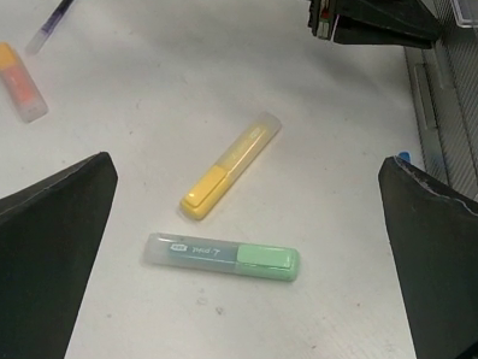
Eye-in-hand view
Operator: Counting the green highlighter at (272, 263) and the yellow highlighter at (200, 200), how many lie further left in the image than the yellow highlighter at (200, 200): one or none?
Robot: None.
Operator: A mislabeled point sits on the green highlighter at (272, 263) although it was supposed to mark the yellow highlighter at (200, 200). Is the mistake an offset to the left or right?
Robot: Right.
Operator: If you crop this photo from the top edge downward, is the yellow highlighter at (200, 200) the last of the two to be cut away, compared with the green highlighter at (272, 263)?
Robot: No.
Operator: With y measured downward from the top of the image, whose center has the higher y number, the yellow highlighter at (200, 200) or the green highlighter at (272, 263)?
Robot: The green highlighter.
